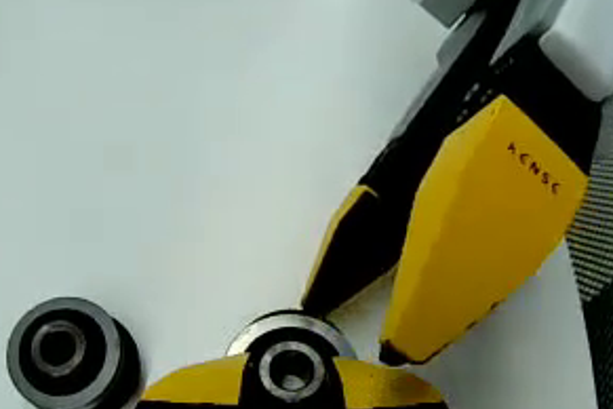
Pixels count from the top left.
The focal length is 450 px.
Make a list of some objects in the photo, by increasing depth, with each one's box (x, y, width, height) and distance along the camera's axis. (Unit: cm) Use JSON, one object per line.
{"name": "silver metal ring", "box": [259, 342, 68, 61], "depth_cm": 12.1}
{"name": "silver metal ring", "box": [29, 320, 57, 57], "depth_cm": 12.2}

